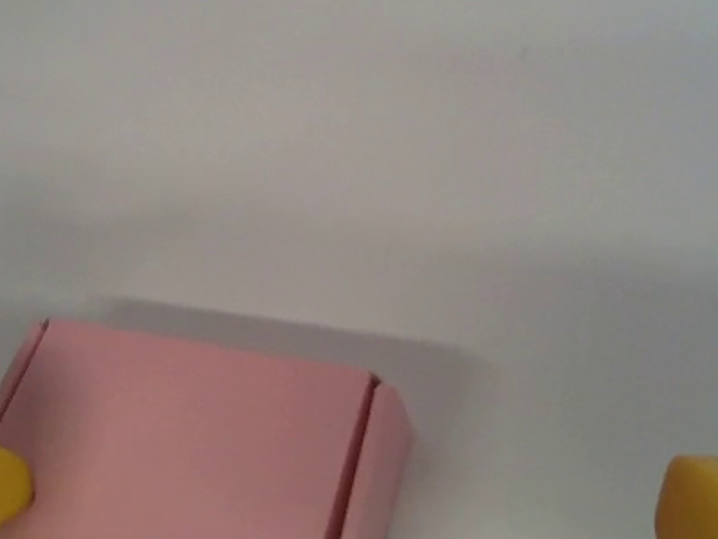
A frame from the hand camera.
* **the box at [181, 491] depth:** 9.0 inches
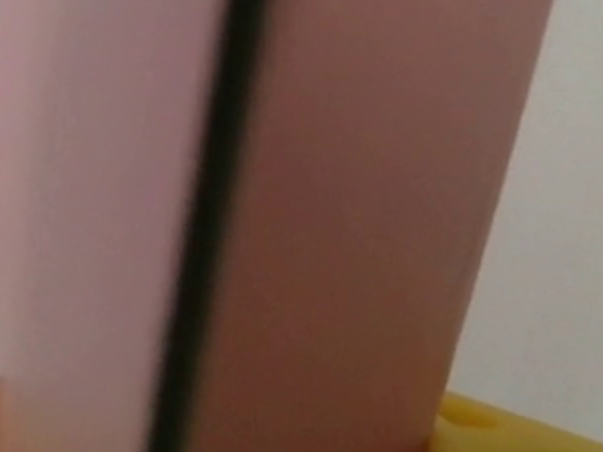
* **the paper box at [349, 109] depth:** 2.2 inches
